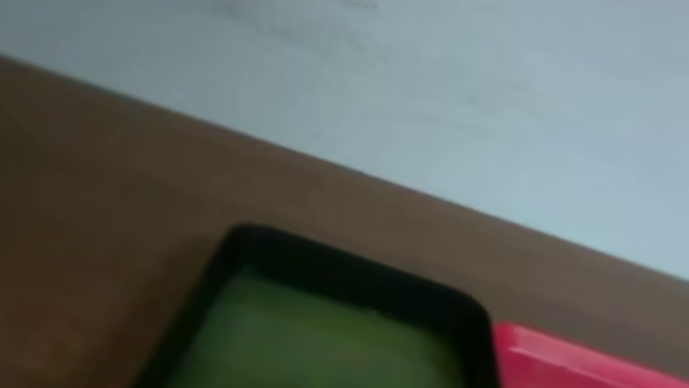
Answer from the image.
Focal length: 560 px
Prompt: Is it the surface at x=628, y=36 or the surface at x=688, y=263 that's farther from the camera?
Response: the surface at x=688, y=263

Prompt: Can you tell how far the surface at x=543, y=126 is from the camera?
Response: 59.5cm

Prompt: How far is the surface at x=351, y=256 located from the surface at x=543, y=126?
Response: 31.4cm

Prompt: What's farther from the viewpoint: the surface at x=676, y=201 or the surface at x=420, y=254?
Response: the surface at x=676, y=201

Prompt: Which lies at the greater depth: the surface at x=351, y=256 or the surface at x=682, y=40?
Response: the surface at x=682, y=40

